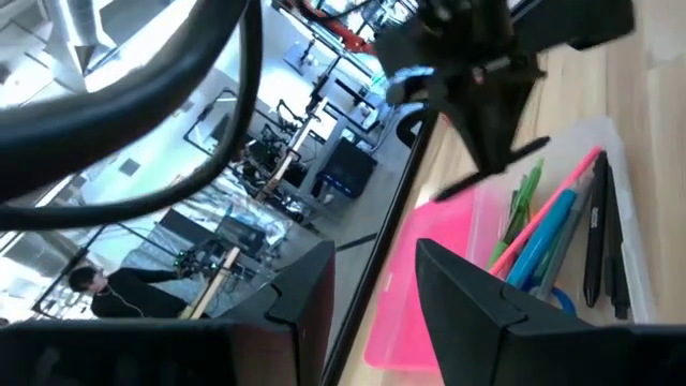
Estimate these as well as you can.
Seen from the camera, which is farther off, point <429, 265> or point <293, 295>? point <429, 265>
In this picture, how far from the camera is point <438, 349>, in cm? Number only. 8.6
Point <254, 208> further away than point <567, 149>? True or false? True.
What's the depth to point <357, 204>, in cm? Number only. 370.2
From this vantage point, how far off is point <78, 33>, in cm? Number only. 302.5
